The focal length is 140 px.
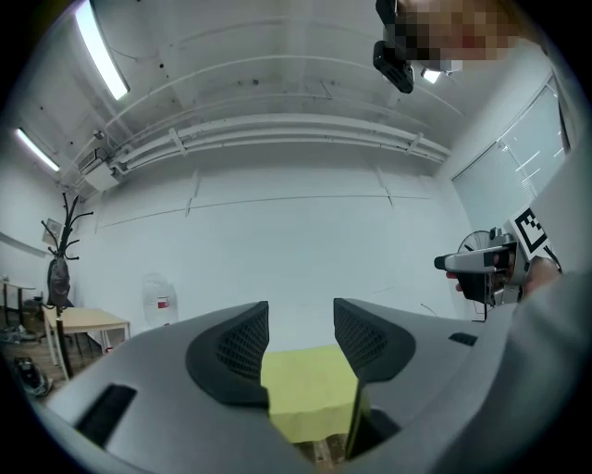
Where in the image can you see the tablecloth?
(306,389)

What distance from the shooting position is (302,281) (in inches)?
46.92

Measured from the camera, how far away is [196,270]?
1148mm

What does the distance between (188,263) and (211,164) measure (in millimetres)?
1301

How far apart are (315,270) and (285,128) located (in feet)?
4.747

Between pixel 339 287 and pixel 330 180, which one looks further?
pixel 330 180

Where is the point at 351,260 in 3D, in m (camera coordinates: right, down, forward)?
(0.516, 0.243, 1.284)

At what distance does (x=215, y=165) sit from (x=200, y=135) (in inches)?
18.79

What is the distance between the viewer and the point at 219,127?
3.469ft

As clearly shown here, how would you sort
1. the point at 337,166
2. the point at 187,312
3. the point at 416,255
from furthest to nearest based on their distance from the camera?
the point at 337,166, the point at 416,255, the point at 187,312

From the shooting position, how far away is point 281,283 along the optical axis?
1.175m

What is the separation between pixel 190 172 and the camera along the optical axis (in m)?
1.521

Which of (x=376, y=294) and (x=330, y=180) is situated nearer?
(x=376, y=294)

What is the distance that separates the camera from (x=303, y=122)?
121.6 centimetres

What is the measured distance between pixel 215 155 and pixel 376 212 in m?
2.223

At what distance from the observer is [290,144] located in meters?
1.775

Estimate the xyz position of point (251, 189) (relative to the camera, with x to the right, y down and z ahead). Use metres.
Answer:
(-0.517, -0.516, 1.476)

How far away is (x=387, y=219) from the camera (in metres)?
1.471
